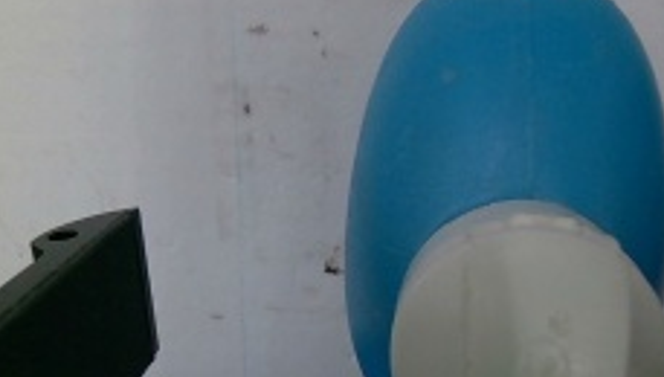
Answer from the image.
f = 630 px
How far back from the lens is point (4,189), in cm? Approximately 29.0cm
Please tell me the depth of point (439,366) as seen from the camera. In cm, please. Approximately 7.4cm
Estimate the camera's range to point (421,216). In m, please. Approximately 0.088m
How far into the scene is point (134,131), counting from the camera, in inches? Approximately 10.8in
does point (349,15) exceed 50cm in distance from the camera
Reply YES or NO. NO
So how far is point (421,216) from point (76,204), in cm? Approximately 23.3cm
